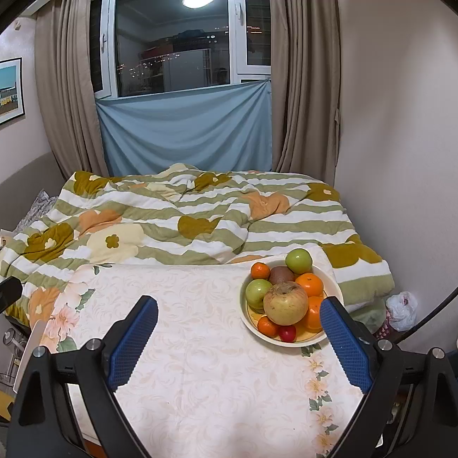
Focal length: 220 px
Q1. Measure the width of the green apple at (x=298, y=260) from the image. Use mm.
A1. 51mm.

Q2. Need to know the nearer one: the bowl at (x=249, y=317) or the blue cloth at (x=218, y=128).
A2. The bowl.

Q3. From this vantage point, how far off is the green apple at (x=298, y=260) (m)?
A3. 0.404m.

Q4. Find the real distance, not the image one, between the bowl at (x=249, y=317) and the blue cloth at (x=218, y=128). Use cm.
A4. 141.0cm.

